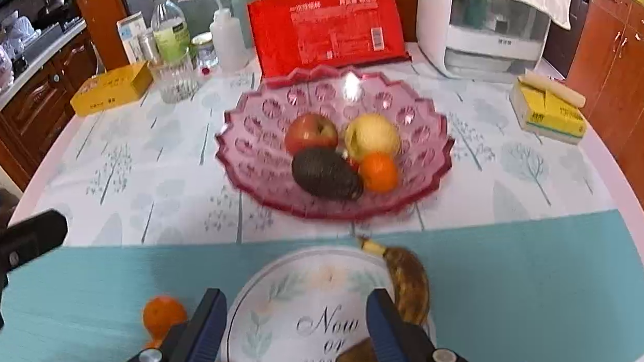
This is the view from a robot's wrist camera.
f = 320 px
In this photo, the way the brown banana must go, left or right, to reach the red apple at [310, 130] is left.
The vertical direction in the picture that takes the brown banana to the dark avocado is up.
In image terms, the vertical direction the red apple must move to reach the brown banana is down.
